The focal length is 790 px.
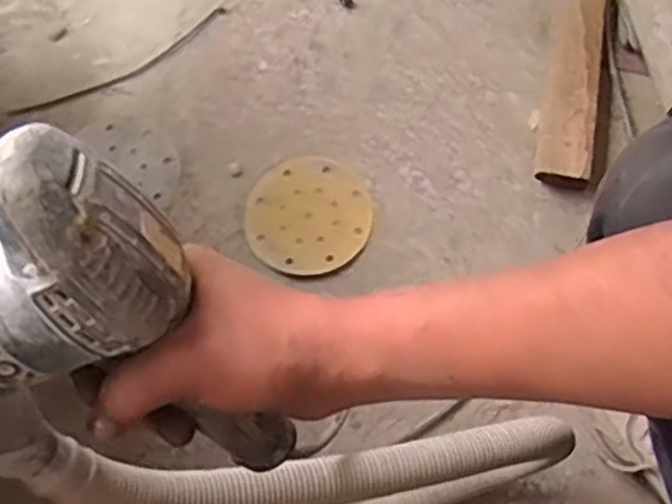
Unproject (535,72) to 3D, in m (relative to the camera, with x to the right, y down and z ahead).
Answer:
(0.241, -0.216, 0.938)

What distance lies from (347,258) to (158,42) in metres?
0.381

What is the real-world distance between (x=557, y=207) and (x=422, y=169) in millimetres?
165

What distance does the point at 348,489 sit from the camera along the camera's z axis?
0.540 metres

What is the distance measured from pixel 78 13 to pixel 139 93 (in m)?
0.165

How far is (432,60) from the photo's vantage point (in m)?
0.979

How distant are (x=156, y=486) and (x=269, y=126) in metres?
0.572

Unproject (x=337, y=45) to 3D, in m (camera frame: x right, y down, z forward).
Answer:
(0.005, -0.256, 0.998)

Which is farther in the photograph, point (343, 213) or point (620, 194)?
point (343, 213)

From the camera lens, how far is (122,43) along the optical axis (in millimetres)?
1038

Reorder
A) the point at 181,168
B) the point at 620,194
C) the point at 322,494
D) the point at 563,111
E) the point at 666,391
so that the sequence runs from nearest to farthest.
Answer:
the point at 666,391, the point at 620,194, the point at 322,494, the point at 563,111, the point at 181,168

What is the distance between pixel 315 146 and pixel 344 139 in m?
0.036

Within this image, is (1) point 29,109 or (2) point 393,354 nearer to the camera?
(2) point 393,354

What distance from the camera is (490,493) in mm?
809

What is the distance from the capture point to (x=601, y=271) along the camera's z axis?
345 mm

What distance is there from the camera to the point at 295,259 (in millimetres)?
912

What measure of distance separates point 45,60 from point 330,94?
1.157 feet

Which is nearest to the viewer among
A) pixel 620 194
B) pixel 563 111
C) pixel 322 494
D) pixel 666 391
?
pixel 666 391

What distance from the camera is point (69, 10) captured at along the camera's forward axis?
1.082 metres

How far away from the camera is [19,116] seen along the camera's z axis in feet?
3.465

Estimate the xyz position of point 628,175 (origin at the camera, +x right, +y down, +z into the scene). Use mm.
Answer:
(161, -42, 420)

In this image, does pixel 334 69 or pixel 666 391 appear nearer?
pixel 666 391

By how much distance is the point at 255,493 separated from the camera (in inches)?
20.36
